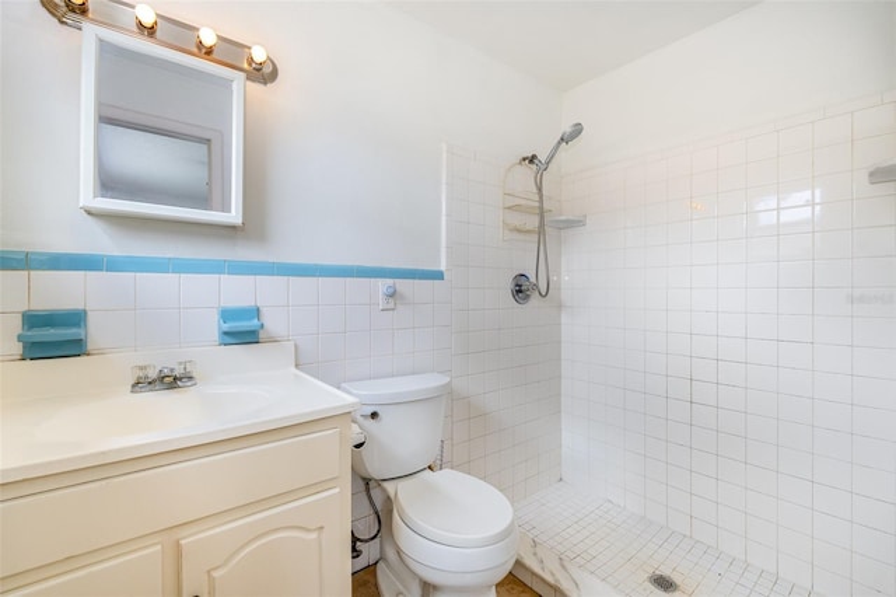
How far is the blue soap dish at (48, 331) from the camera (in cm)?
103.1
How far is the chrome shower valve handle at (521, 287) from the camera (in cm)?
214.3
